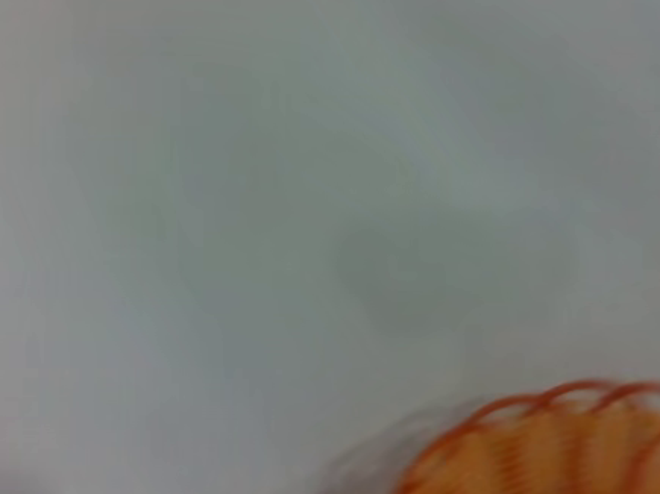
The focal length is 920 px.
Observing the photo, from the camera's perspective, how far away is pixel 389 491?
0.328 metres

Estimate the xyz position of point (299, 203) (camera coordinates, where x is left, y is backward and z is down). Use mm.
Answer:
(13, -382, -18)

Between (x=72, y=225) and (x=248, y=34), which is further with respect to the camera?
(x=248, y=34)

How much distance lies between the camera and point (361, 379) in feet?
1.142

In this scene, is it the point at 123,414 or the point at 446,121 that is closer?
the point at 123,414

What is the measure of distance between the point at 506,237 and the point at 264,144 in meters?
0.113

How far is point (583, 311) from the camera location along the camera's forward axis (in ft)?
1.320

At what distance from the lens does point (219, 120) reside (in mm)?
392

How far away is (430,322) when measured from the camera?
14.68 inches

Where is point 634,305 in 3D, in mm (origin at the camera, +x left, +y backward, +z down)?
(-133, -414, 26)

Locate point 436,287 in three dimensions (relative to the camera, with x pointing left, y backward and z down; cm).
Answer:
(-4.4, -38.3, 1.7)

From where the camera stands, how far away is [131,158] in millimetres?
367

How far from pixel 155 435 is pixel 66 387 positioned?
3.4cm

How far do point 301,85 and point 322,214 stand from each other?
2.75 inches

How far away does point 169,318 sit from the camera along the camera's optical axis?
0.334m

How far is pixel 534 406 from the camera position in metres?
0.364

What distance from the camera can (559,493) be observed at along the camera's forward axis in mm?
345

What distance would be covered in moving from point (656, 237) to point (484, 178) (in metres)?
0.087

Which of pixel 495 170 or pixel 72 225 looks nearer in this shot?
pixel 72 225

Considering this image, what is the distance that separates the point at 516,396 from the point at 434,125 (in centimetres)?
13.7

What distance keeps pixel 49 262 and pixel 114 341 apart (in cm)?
3.8
